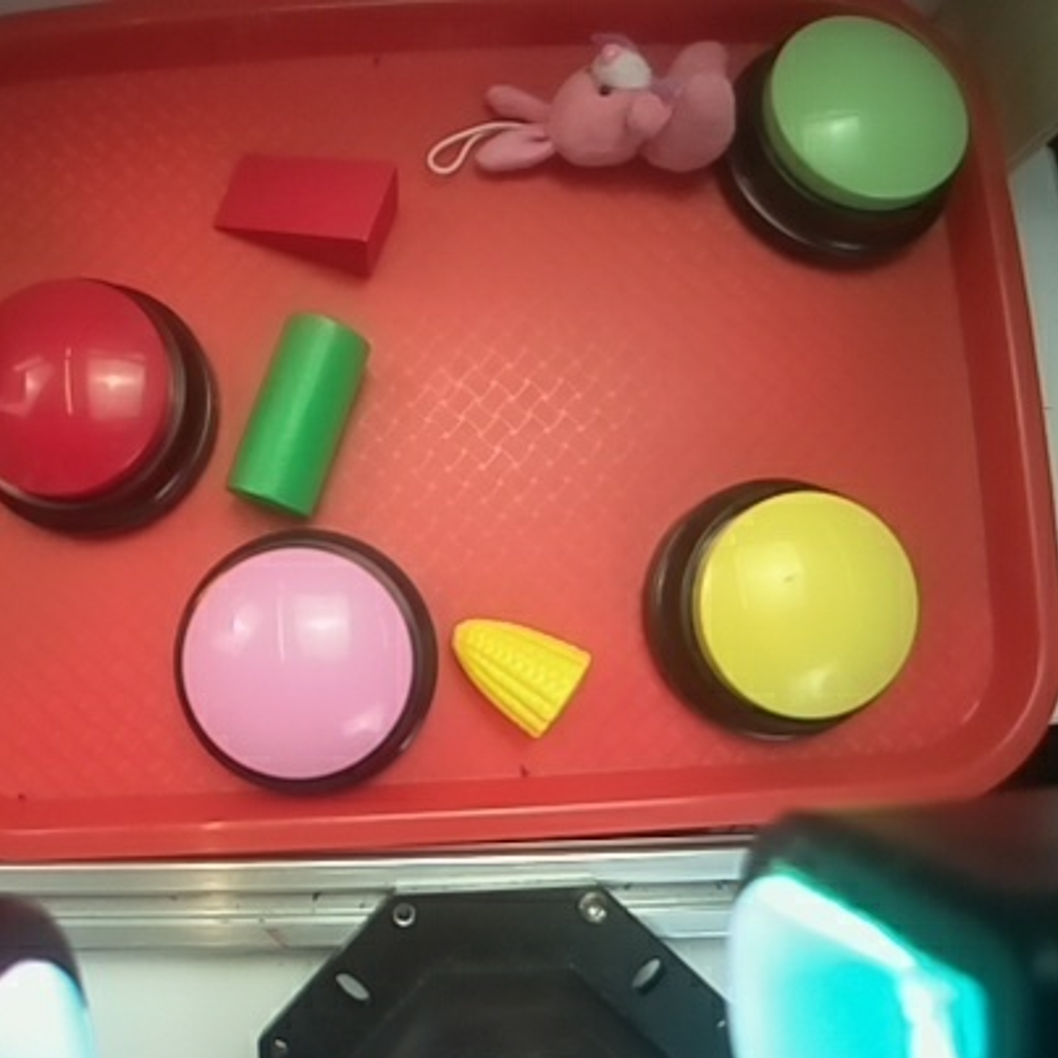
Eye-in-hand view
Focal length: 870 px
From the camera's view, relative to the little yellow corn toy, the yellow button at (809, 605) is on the right.
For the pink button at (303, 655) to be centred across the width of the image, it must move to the right.
